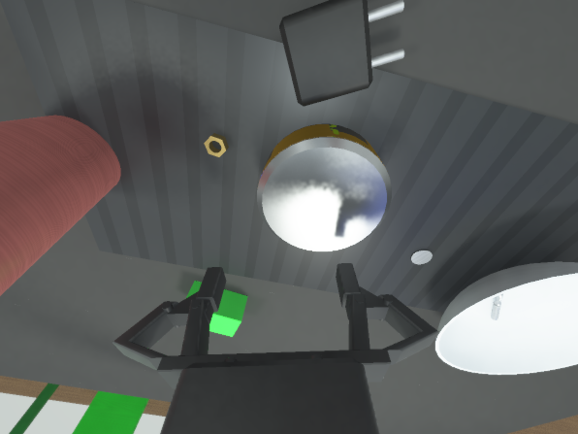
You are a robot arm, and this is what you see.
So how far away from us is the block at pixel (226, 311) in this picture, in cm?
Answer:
Somewhere near 24.3 centimeters.
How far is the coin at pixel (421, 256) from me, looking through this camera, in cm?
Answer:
That's 20.7 centimeters.
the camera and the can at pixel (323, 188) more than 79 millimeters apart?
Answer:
Yep
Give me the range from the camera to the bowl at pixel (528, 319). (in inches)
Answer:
9.6 inches.
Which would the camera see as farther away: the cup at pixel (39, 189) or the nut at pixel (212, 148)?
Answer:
The nut is farther.
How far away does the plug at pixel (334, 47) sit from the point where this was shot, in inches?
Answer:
That's 4.2 inches.
